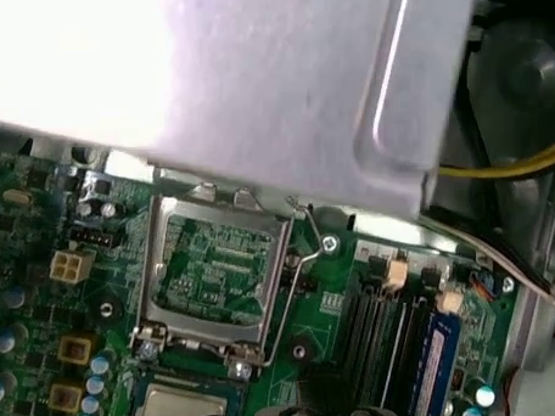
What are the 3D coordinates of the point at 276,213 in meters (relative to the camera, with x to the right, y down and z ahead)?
(0.000, 0.002, 0.181)

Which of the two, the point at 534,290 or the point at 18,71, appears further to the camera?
the point at 534,290

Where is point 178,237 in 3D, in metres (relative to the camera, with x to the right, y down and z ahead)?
(-0.038, 0.011, 0.187)

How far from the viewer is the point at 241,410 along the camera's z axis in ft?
0.610

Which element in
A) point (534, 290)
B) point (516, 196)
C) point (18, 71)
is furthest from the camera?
point (516, 196)

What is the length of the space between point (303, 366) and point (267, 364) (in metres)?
0.015

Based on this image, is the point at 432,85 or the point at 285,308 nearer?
the point at 432,85

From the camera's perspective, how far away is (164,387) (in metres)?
0.182

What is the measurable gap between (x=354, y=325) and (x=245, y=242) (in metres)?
0.053

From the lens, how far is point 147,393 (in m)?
0.181

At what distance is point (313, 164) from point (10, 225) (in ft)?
0.573

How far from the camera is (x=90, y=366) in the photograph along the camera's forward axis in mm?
182

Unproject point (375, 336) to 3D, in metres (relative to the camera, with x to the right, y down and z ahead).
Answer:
(0.038, 0.050, 0.188)

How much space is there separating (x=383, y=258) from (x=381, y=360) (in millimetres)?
46

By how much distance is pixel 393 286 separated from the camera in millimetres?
172

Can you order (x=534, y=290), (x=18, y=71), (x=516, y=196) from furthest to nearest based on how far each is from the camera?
(x=516, y=196) > (x=534, y=290) > (x=18, y=71)

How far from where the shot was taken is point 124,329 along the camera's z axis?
18.7cm

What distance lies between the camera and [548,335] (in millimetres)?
197

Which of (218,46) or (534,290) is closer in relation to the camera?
(218,46)

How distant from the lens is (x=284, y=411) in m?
0.107

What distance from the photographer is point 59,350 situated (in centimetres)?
18.0

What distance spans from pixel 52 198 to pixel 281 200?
0.285 feet
